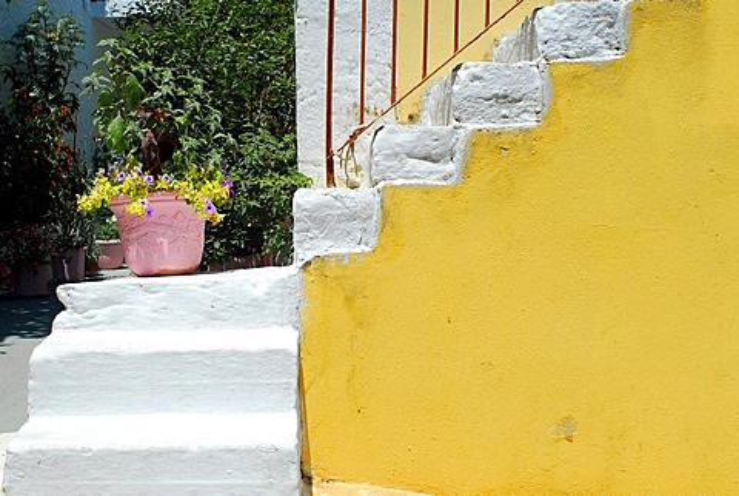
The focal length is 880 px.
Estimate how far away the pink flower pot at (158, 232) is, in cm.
309.4
